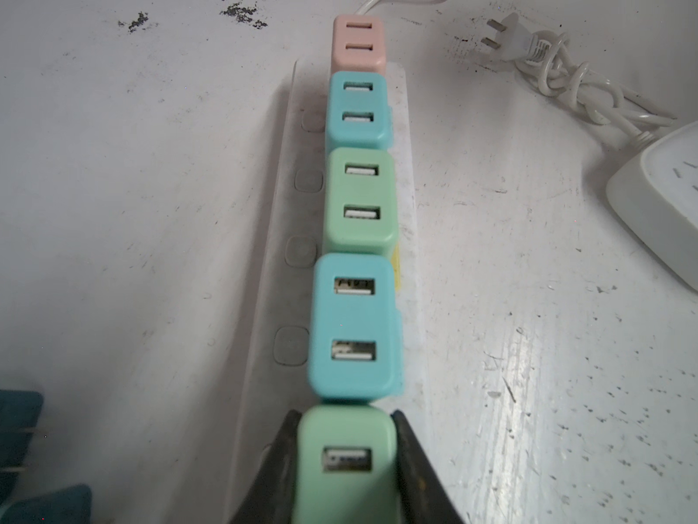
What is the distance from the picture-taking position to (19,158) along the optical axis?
0.630ft

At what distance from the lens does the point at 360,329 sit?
85 millimetres

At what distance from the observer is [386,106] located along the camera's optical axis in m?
0.121

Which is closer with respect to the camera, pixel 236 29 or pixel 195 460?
pixel 195 460

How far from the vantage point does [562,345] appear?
165 millimetres

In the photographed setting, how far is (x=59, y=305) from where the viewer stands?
0.157 metres

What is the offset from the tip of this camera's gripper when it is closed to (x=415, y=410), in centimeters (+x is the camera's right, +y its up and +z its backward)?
(3.0, -0.9, -3.0)

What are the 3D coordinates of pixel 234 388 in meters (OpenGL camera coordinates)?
(-0.057, -0.058, -0.146)

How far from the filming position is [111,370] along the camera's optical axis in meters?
0.146

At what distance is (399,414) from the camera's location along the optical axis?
9.0cm

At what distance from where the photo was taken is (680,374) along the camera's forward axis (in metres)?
0.163

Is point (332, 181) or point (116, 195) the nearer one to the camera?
point (332, 181)

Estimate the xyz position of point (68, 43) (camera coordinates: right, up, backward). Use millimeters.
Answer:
(-237, 172, -240)

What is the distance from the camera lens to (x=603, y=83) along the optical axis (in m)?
0.231

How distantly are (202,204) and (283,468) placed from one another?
6.35 inches

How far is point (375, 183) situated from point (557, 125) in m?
0.217

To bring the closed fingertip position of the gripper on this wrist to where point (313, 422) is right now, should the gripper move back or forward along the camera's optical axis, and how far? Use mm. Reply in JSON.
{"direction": "back", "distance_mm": 19}

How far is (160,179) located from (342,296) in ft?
0.565

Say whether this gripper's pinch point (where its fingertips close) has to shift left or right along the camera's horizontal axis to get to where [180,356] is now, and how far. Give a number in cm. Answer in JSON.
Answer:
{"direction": "left", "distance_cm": 8.4}

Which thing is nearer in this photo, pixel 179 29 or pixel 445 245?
pixel 445 245

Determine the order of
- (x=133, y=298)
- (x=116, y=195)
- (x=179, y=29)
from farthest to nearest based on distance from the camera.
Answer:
(x=179, y=29), (x=116, y=195), (x=133, y=298)

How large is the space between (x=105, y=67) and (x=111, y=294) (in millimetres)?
191

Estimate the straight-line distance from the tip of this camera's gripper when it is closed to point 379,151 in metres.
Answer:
0.091

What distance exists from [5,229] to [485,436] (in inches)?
11.41

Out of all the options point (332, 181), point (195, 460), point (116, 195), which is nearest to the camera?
point (332, 181)

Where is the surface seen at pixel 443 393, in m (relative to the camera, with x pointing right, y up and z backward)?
(0.048, -0.062, -0.152)

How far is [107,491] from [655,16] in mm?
571
